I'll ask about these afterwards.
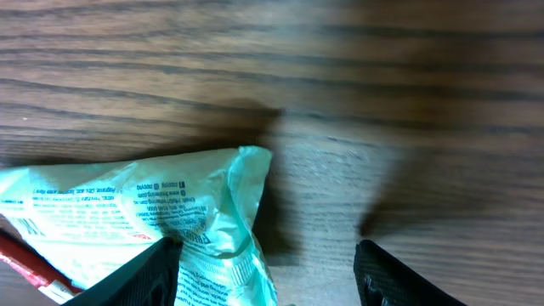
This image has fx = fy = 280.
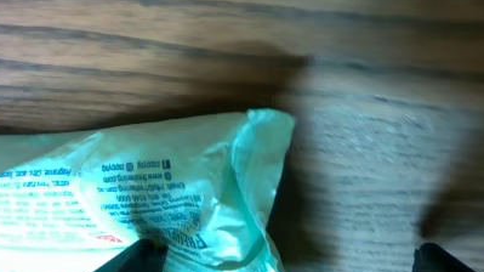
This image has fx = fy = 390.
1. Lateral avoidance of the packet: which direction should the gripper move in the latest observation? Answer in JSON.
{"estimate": "right"}
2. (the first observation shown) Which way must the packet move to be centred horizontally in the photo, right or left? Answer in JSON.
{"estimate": "right"}
